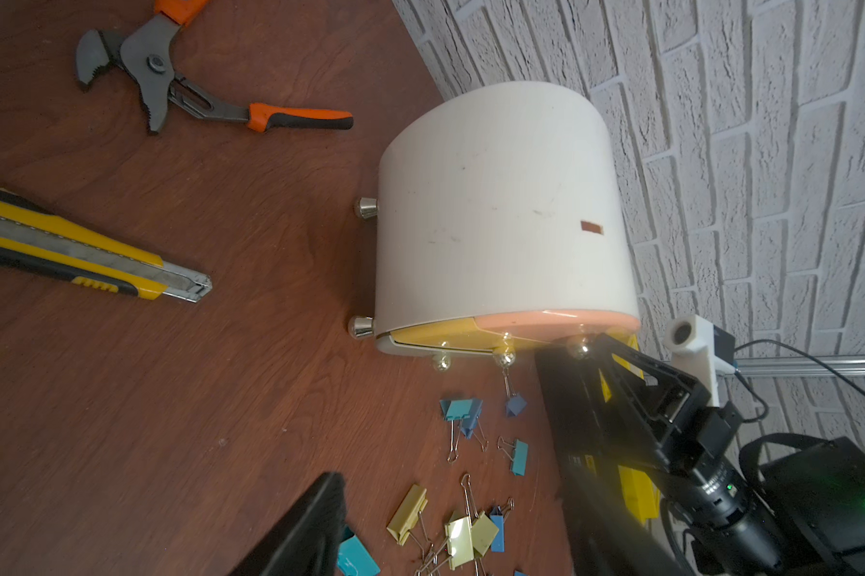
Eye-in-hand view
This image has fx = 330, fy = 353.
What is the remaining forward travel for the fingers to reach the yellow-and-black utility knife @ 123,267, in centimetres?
Along the tool axis, the yellow-and-black utility knife @ 123,267 sits beyond the tool tip by 12.2 centimetres.
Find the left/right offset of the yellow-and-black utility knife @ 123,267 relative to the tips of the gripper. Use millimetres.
The left/right gap between the gripper fingers and the yellow-and-black utility knife @ 123,267 measures 203 millimetres left.
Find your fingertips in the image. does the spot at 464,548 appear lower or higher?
The spot at 464,548 is lower in the image.
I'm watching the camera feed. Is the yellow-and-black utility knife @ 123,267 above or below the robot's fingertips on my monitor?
The yellow-and-black utility knife @ 123,267 appears above the robot's fingertips in the image.
